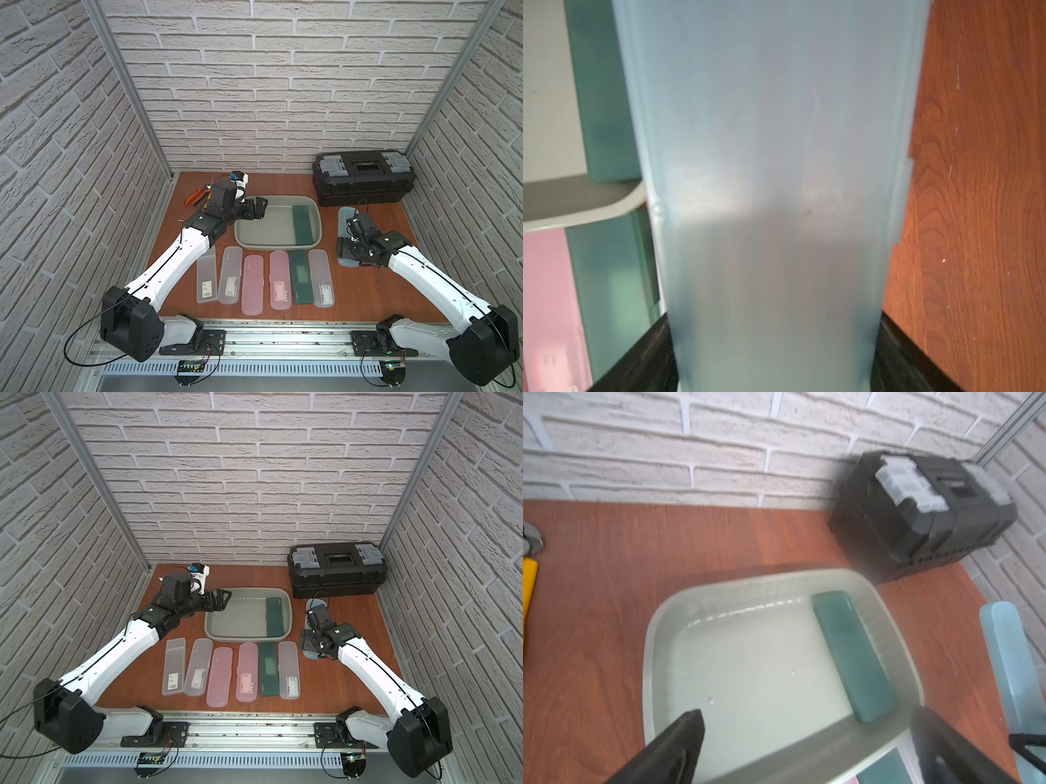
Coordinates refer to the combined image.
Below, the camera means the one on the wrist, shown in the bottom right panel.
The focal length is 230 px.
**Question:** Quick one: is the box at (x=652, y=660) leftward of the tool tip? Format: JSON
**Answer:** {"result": true}

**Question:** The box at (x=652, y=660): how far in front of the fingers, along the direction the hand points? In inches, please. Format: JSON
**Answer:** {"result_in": 4.9}

